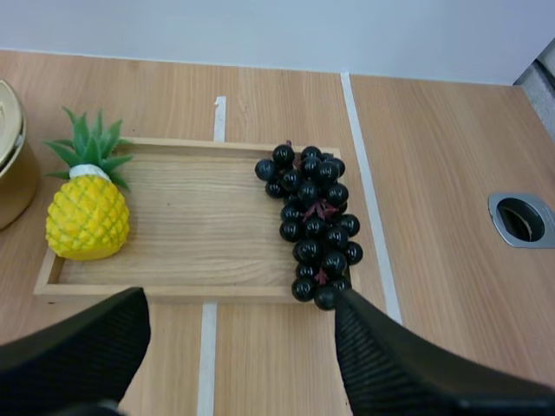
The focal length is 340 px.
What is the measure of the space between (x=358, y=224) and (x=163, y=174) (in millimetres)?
196

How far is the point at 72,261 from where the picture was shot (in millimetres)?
284

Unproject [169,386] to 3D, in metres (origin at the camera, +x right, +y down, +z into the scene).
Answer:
(-0.085, 0.135, 0.256)

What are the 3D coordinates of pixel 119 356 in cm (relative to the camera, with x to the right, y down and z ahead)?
(-4.7, 4.2, 9.7)

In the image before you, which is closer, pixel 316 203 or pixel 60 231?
pixel 60 231

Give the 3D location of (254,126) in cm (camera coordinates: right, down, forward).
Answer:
(-2.9, -9.9, 39.3)

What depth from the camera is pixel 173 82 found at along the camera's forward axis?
412 mm

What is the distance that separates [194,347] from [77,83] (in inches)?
13.24

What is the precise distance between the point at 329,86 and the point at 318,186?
206 millimetres

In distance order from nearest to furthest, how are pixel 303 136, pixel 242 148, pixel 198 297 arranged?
pixel 198 297 → pixel 242 148 → pixel 303 136

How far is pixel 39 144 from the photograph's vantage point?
34.7 cm

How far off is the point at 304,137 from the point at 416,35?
19.5 centimetres

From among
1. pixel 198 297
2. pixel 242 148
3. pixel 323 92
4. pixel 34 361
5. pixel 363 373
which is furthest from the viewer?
pixel 323 92

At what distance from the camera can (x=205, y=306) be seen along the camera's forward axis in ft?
0.945

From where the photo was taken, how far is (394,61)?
0.447 m

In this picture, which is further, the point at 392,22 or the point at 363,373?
the point at 392,22

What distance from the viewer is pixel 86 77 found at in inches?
15.76

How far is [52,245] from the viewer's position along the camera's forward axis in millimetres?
246

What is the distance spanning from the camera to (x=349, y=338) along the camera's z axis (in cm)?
9.8

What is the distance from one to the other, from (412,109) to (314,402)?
36.6cm

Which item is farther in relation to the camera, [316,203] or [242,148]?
[242,148]

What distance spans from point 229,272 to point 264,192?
0.295 ft

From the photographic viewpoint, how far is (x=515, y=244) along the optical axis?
35.6 centimetres
